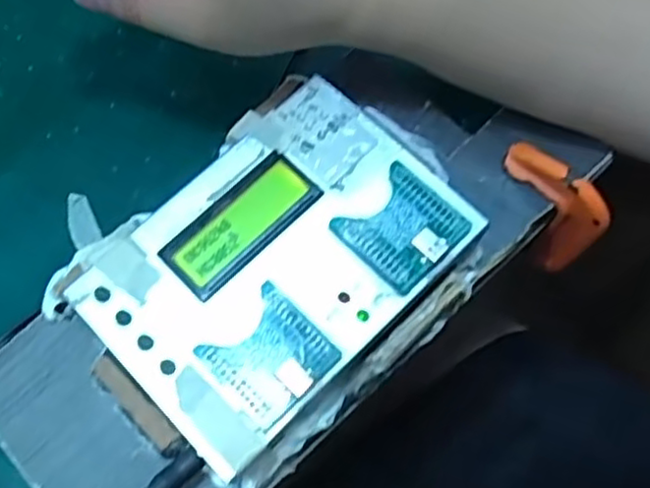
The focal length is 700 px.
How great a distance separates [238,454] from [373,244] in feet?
0.308

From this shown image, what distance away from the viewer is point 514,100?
315 mm

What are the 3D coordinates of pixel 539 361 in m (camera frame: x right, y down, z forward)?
(0.145, 0.080, 0.493)

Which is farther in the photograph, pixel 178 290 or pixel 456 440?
pixel 456 440

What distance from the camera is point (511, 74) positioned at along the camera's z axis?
0.306 m

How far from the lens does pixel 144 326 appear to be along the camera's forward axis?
0.870 ft

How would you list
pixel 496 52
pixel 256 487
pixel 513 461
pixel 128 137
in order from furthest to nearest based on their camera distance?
pixel 513 461 → pixel 128 137 → pixel 496 52 → pixel 256 487

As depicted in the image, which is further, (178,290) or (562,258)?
(562,258)

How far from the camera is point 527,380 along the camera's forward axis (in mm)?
469

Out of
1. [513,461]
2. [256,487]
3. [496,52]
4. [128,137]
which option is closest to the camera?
[256,487]

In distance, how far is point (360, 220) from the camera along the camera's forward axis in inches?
11.01

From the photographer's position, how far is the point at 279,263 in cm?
27.4

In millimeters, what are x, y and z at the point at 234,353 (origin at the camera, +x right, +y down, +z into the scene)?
(-34, 41, 262)

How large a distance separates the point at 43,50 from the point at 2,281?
13.1cm

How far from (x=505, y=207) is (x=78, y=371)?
19.7 cm

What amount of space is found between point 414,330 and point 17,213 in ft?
0.646

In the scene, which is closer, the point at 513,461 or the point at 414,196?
the point at 414,196

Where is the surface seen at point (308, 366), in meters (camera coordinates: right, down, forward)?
(-0.006, 0.045, 0.260)

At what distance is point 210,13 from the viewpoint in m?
0.272

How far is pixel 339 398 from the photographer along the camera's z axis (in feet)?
0.923

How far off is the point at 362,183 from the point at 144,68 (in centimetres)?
14.5

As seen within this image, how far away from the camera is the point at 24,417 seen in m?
0.278

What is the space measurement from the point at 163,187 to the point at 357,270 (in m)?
0.112
